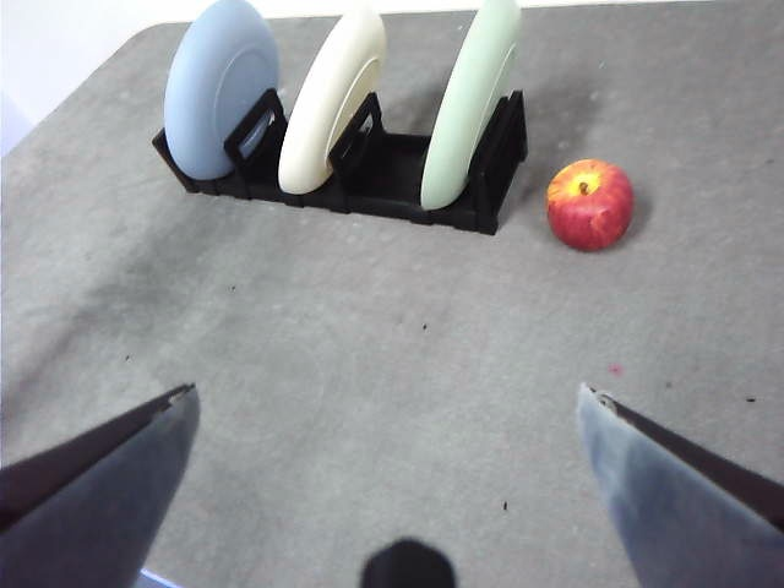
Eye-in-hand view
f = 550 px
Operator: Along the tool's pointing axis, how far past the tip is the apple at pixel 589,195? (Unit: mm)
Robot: That'd be 331 mm.
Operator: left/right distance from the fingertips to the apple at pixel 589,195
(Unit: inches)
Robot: Looks like 6.0 in to the right.
